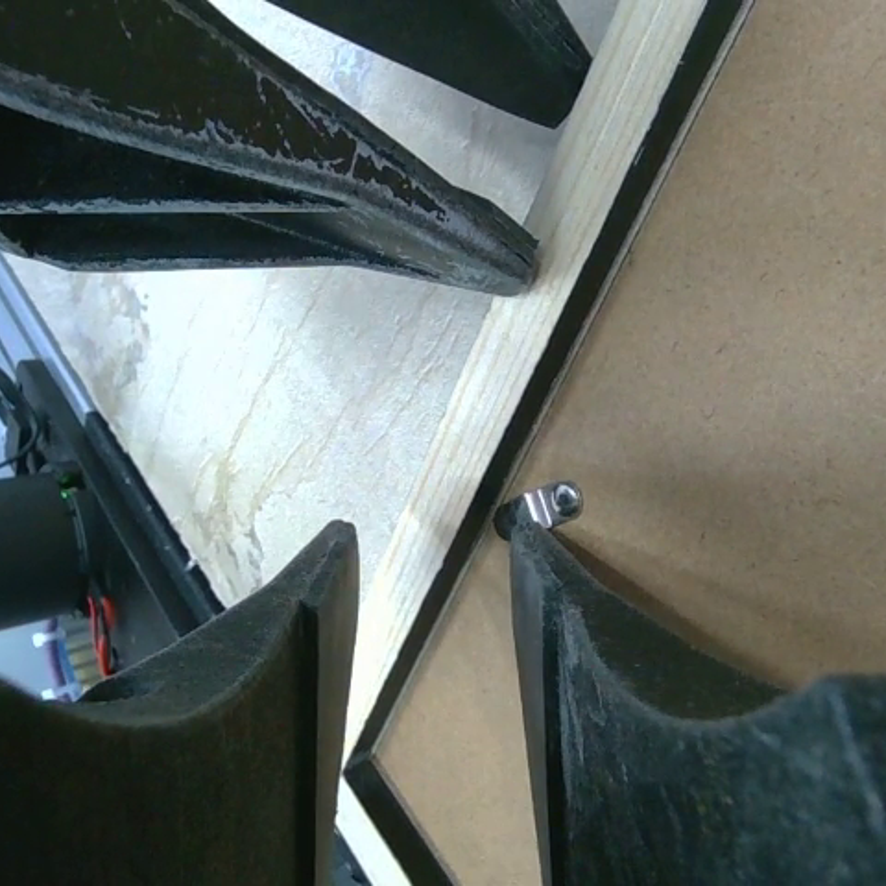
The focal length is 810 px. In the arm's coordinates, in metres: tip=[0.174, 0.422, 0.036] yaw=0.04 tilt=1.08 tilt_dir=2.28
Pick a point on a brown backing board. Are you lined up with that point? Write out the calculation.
Brown backing board: at (875, 429)
Spot straight below the gripper: (465, 532)
Gap right in the image ≈ 0.070 m
Gap up in the image ≈ 0.024 m
Image right, in the arm's axes = (cos(yaw), sin(yaw)) = (cos(0.04), sin(0.04)) = (0.999, 0.040)
Image up, in the arm's axes = (-sin(yaw), cos(yaw)) = (-0.040, 0.999)
Move = gap right × image right + gap up × image up = 0.070 × (0.999, 0.040) + 0.024 × (-0.040, 0.999) = (0.069, 0.027) m
New position = tip + move = (0.174, 0.422) + (0.069, 0.027) = (0.243, 0.449) m
Distance to move = √(0.069² + 0.027²) = 0.074 m
Lined up (within 0.02 m)? 0.074 ≥ 0.02, so no
